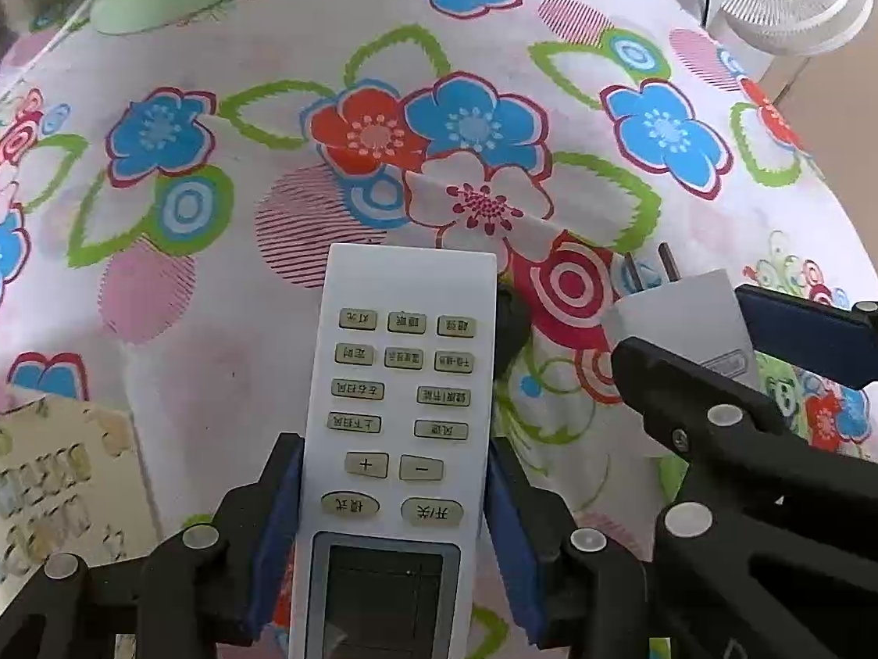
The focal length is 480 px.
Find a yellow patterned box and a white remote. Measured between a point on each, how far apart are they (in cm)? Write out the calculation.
Yellow patterned box: at (61, 469), depth ≈ 12.2 cm
White remote: at (394, 462), depth ≈ 10.9 cm
Difference across the image ≈ 10.6 cm
Depth difference = 12.2 - 10.9 = 1.3 cm
Straight-line distance = √(difference across the image² + depth difference²) = √(10.6² + 1.3²) = 10.7 cm
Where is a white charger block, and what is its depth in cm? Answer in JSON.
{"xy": [690, 317], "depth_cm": 11.3}
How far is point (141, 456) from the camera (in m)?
0.182
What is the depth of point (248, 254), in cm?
20.9
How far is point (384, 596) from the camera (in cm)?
10.0
